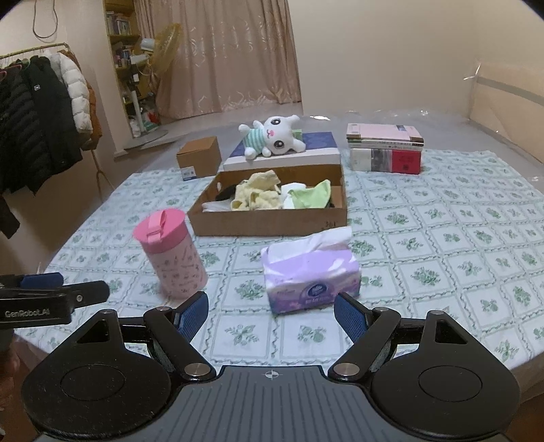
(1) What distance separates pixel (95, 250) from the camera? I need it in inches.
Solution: Roughly 22.7 in
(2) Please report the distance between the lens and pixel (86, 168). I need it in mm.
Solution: Roughly 1425 mm
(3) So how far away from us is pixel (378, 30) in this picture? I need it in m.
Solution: Roughly 1.051 m
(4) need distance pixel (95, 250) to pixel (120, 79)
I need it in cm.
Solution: Roughly 183.9 cm
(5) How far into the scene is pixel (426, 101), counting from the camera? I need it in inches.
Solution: Roughly 50.0 in
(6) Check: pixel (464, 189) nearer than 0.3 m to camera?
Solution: No
